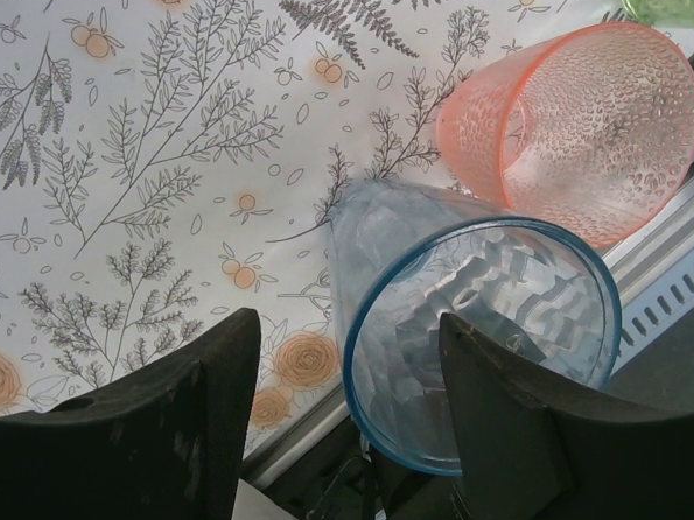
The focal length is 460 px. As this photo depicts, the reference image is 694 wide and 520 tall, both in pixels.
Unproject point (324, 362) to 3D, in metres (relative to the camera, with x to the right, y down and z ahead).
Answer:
(-0.014, 0.063, 0.281)

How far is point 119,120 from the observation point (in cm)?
21.9

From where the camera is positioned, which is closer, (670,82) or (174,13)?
(670,82)

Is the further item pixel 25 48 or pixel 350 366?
pixel 25 48

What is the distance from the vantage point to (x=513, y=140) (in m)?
0.254

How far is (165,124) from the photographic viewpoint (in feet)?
0.732

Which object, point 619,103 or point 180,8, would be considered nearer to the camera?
point 619,103

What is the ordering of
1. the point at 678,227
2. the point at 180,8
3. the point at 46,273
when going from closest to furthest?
the point at 180,8 < the point at 46,273 < the point at 678,227

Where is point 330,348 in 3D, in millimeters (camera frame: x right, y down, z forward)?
(-10, 54, 279)

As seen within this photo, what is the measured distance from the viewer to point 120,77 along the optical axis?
0.700 feet

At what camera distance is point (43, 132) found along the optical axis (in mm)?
216

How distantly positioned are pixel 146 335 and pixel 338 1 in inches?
8.00

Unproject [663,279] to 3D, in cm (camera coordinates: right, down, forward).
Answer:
(20.9, 1.3, 30.0)

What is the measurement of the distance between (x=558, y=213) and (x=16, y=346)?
287 mm

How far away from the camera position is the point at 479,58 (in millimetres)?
237

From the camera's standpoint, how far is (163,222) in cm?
23.8

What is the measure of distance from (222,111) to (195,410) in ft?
0.575

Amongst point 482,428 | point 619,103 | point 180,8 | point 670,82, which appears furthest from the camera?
point 180,8

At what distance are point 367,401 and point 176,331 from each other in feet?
0.525

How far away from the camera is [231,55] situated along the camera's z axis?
0.715ft

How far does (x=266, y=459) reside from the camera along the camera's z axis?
11.84 inches

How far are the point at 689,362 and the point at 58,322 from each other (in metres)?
0.416

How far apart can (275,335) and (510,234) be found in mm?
171
